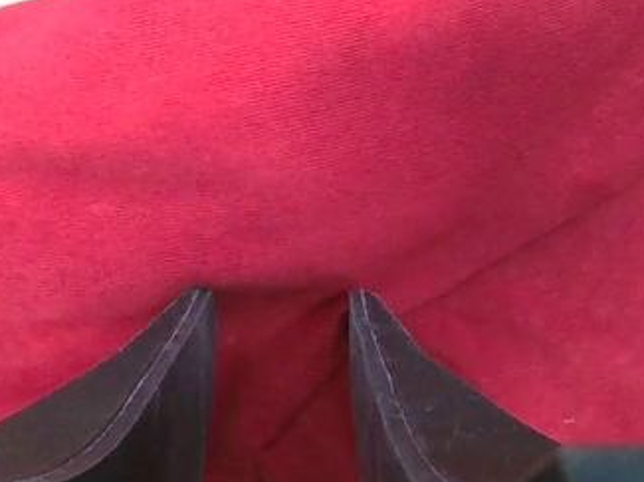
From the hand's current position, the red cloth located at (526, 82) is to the right.
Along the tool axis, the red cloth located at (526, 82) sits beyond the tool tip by 4 cm.
